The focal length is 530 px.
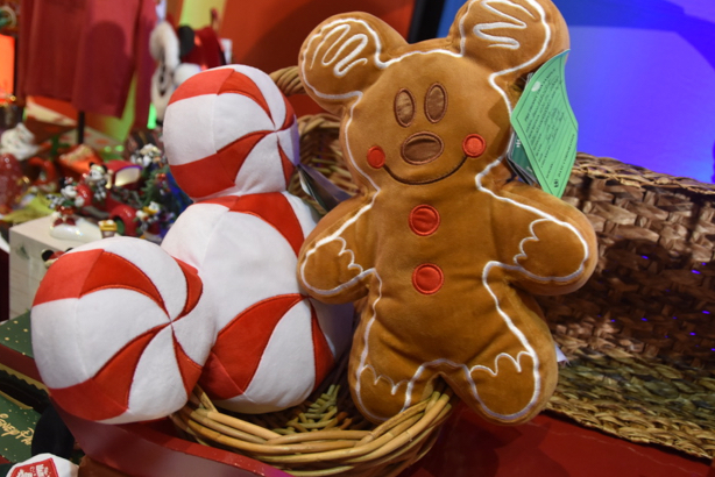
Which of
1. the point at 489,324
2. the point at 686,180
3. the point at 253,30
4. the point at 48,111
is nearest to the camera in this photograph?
the point at 489,324

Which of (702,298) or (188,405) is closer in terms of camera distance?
(188,405)

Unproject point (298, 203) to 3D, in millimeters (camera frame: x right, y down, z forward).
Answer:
(-82, -50, 742)

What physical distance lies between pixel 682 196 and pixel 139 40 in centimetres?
154

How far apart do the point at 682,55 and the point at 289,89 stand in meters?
0.68

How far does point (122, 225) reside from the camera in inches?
44.6

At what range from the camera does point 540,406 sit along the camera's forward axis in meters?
0.57

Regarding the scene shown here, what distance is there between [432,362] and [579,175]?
40cm

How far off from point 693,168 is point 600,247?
0.29m

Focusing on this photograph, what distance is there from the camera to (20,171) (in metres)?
1.32

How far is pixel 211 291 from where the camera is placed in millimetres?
594

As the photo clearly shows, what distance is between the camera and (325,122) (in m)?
0.88

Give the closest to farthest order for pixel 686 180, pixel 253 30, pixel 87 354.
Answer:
1. pixel 87 354
2. pixel 686 180
3. pixel 253 30

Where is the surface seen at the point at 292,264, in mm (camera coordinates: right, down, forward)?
(-81, 33, 667)

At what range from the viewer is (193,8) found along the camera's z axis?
1561 mm

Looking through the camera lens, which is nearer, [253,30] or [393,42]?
[393,42]

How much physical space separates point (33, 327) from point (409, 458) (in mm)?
424

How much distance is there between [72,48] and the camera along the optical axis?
1.67 m

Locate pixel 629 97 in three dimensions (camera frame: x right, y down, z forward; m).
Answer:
(0.50, -0.26, 0.95)

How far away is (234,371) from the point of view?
1.96 feet

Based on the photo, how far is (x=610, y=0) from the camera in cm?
93

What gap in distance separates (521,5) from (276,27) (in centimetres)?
88
